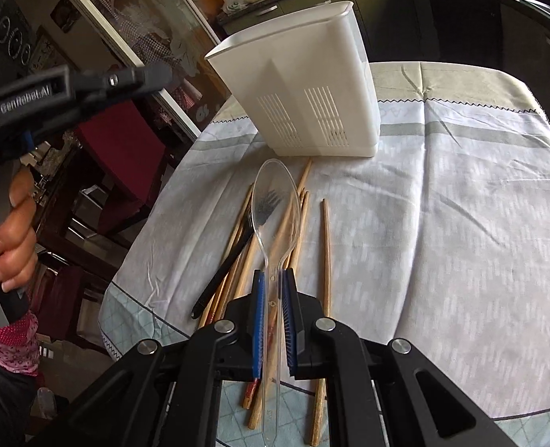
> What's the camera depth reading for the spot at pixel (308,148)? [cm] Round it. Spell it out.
twenty-seven centimetres
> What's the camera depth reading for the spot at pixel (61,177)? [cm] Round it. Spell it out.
one hundred nine centimetres
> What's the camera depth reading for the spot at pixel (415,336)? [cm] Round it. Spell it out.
fifteen centimetres
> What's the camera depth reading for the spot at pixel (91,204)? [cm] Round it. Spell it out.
two hundred eight centimetres
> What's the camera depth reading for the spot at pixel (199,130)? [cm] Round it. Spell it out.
ninety-two centimetres
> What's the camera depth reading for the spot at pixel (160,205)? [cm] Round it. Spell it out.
thirty-eight centimetres
